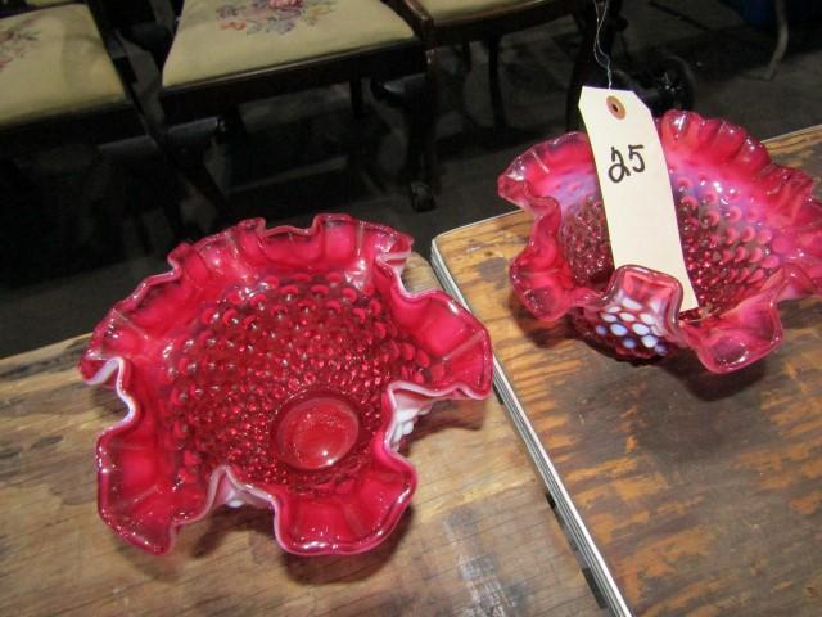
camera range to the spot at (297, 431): 50.3 cm.
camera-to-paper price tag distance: 48.2 cm.
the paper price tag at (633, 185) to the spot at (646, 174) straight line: 1.1 cm.
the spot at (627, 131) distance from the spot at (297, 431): 24.7 cm.
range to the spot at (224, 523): 45.0 cm.
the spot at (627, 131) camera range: 48.5 cm.
